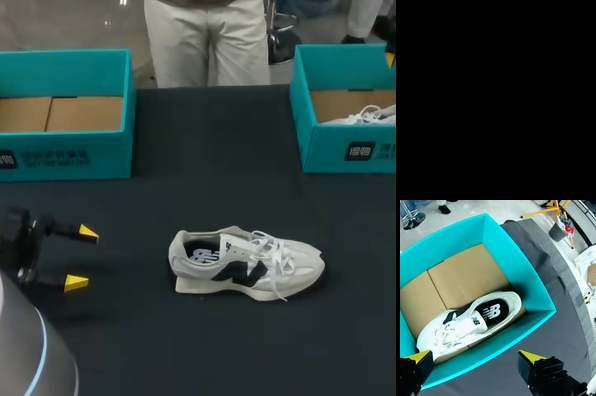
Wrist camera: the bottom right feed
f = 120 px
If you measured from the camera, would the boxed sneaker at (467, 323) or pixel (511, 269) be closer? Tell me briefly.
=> Going with the boxed sneaker at (467, 323).
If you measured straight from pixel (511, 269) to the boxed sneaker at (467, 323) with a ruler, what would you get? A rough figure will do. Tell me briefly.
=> 19 centimetres
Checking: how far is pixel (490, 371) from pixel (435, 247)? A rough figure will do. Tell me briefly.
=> About 40 centimetres.
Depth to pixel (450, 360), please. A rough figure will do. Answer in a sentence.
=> It's roughly 28 centimetres from the lens.
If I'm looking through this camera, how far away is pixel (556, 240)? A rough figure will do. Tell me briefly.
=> Close to 150 centimetres.
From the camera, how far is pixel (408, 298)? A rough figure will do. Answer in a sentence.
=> I'd say 29 centimetres.
